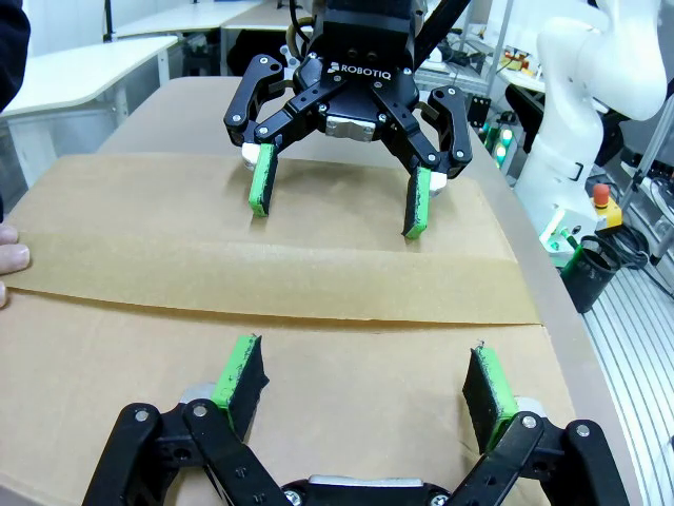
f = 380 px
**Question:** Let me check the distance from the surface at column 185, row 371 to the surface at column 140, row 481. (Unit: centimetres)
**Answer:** They're about 8.1 centimetres apart.

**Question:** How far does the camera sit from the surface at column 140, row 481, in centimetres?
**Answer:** Roughly 7.8 centimetres from the viewpoint.

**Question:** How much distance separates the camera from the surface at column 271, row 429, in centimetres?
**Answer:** Somewhere near 14.2 centimetres.

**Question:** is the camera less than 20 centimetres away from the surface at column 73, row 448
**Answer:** Yes.

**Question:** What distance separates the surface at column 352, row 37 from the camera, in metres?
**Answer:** The depth is 0.203 metres.

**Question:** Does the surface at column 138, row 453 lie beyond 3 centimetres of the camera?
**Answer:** Yes.

